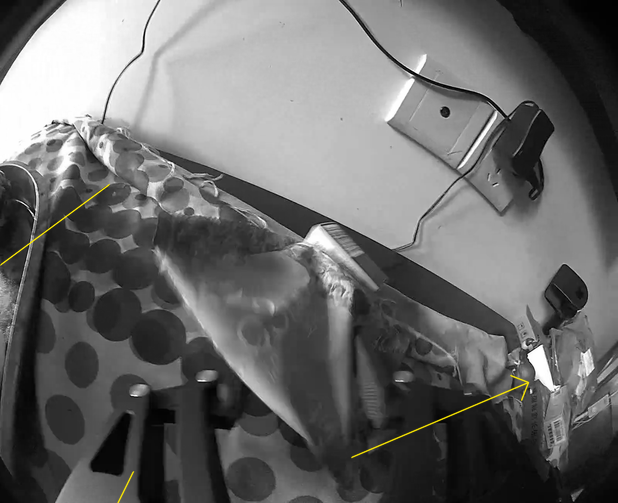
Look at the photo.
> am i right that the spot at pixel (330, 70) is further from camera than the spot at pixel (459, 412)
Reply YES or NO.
YES.
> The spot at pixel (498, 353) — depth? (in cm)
17.2 centimetres.
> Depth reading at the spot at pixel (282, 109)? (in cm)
18.9 centimetres.
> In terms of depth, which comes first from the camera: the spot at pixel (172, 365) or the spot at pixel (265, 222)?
The spot at pixel (172, 365).
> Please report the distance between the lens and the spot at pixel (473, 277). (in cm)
27.4 centimetres.
